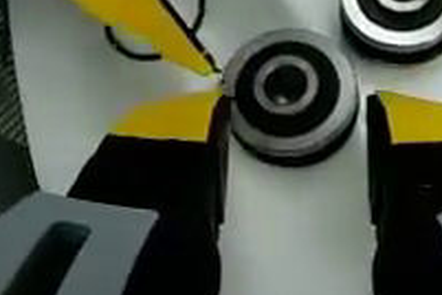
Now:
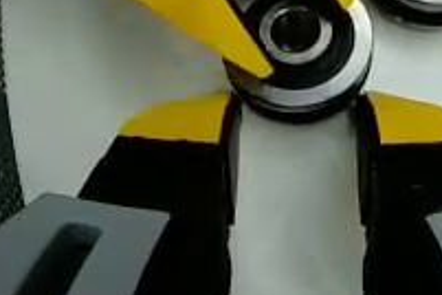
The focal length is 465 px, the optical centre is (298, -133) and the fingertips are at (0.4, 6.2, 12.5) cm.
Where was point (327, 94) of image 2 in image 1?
[320, 137]
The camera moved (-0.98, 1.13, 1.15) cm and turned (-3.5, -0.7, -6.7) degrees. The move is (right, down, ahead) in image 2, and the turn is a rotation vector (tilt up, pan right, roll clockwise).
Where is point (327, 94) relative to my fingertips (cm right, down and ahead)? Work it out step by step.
In image 1: (320, 137)
Lens distortion: too large to triangulate
Depth ~ 10.8 cm
Right of the camera ~ 0.7 cm
Down from the camera ~ 5.7 cm
Offset = (right, down, depth) - fingertips = (0.7, 5.7, 10.8) - (0.4, 6.2, 12.5) = (0.3, -0.5, -1.7) cm
Between the fingers? yes
